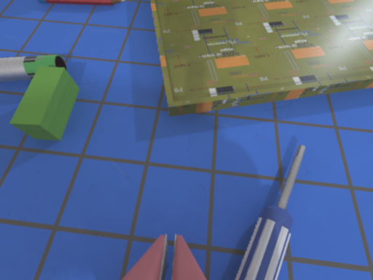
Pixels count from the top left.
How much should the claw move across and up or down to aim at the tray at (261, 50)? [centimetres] 7.9 centimetres to the right and 11.3 centimetres up
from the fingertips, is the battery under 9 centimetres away no
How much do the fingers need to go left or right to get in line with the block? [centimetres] 8.5 centimetres to the left
